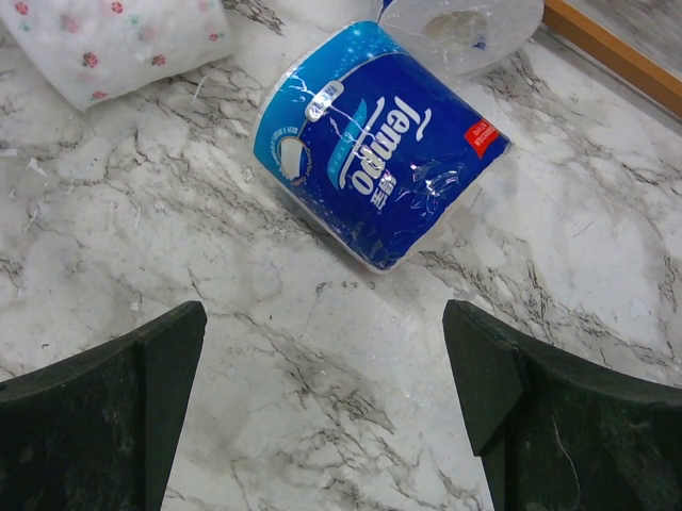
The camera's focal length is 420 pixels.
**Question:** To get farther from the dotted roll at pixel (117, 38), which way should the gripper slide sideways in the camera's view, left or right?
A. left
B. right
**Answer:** B

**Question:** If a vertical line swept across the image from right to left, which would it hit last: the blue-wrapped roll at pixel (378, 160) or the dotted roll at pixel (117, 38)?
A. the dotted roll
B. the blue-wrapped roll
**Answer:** A

